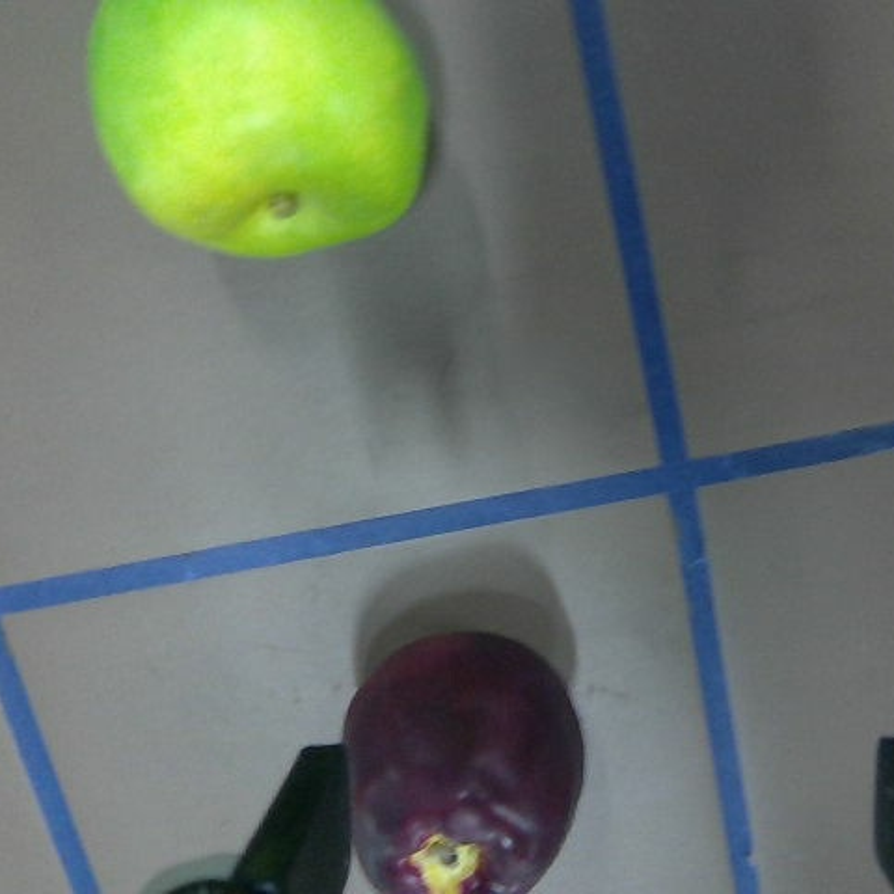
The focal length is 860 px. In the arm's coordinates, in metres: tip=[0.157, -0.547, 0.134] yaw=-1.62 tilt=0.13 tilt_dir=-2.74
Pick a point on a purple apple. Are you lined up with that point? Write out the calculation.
Purple apple: pixel (462, 755)
Going straight down, the gripper lands at: (555, 536)
Offset right in the picture: about -0.030 m
Offset up in the picture: about -0.043 m
Picture right, in the arm's axes = (cos(yaw), sin(yaw)) = (cos(-1.62), sin(-1.62)) = (-0.049, -0.999)
Picture up, in the arm's axes = (-sin(yaw), cos(yaw)) = (0.999, -0.049)
Move = offset right * picture right + offset up * picture up = -0.030 * (-0.049, -0.999) + (-0.043) * (0.999, -0.049) = (-0.041, 0.032) m
Target = tip + move = (0.157, -0.547) + (-0.041, 0.032) = (0.116, -0.515) m
Length of the move = sqrt((-0.041)^2 + 0.032^2) = 0.052 m
Lined up (within 0.02 m)? 0.052 >= 0.02, so no
